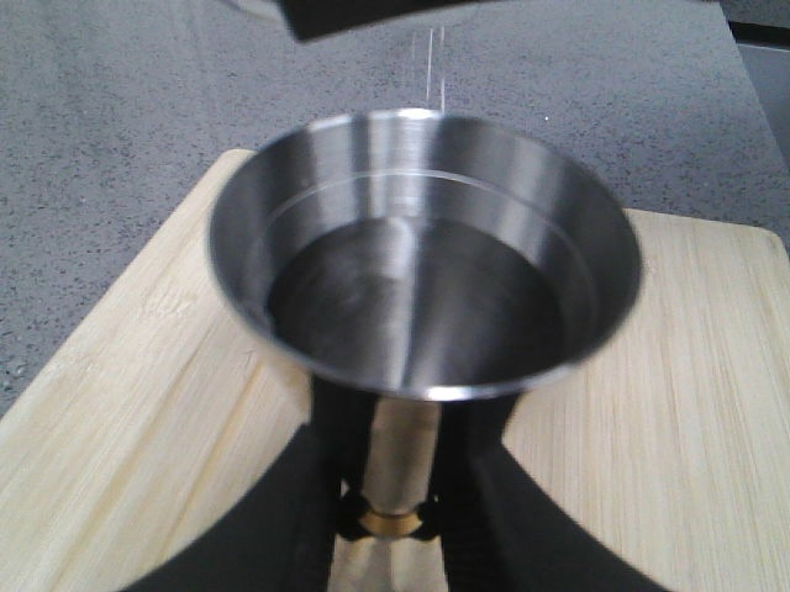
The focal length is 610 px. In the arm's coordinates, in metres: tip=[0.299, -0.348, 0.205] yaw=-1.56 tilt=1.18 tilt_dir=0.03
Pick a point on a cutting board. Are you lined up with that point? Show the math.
Cutting board: pixel (161, 410)
Spot straight below the gripper: (393, 443)
Error right in the image ≈ -0.077 m
Error up in the image ≈ 0.054 m
Image right, in the arm's axes = (cos(yaw), sin(yaw)) = (cos(-1.56), sin(-1.56)) = (0.011, -1.000)
Image up, in the arm's axes = (-sin(yaw), cos(yaw)) = (1.000, 0.011)
Move = error right × image right + error up × image up = -0.077 × (0.011, -1.000) + 0.054 × (1.000, 0.011) = (0.053, 0.078) m
Target = tip + move = (0.299, -0.348) + (0.053, 0.078) = (0.352, -0.270) m
Distance to move = √(0.053² + 0.078²) = 0.094 m
Lined up (within 0.02 m)? 0.094 ≥ 0.02, so no
